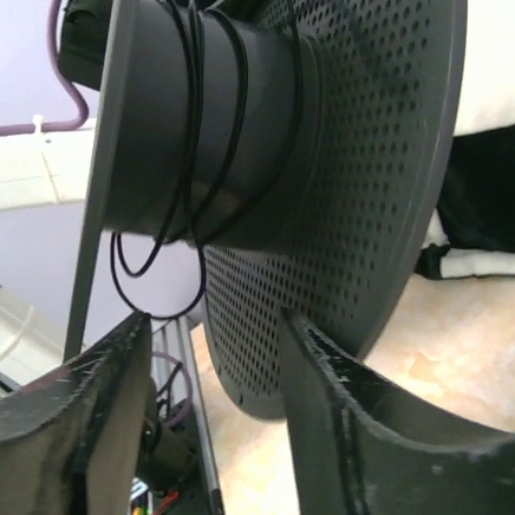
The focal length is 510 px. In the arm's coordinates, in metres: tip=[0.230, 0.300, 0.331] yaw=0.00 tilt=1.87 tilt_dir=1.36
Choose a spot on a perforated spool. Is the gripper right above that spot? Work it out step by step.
Perforated spool: pixel (379, 8)
Going straight down, the gripper lands at: (214, 319)
Offset right in the picture ~ 0.083 m
Offset up in the picture ~ 0.030 m
Picture right, in the arm's axes = (cos(yaw), sin(yaw)) = (cos(0.00), sin(0.00)) = (1.000, 0.000)
Picture up, in the arm's axes = (-sin(yaw), cos(yaw)) = (0.000, 1.000)
Move = offset right * picture right + offset up * picture up = 0.083 * (1.000, 0.000) + 0.030 * (0.000, 1.000) = (0.083, 0.030) m
Target = tip + move = (0.230, 0.300) + (0.083, 0.030) = (0.313, 0.330) m
Distance to move = sqrt(0.083**2 + 0.030**2) = 0.088 m
Lined up (within 0.02 m)? 0.088 >= 0.02, so no
